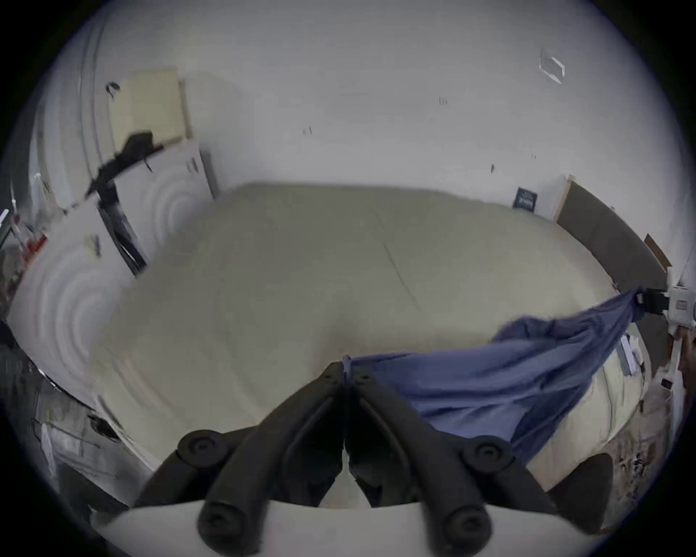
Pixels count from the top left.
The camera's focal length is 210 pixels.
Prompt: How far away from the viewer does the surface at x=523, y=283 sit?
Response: Around 44.8 cm.

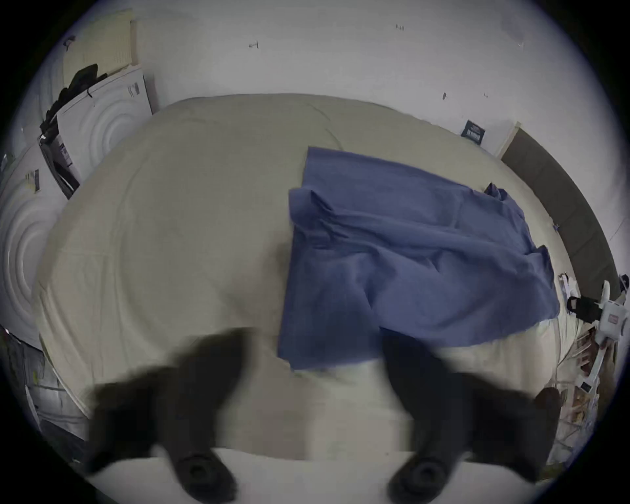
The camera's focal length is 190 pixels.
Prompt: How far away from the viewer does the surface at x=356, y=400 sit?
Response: Around 11.9 cm.

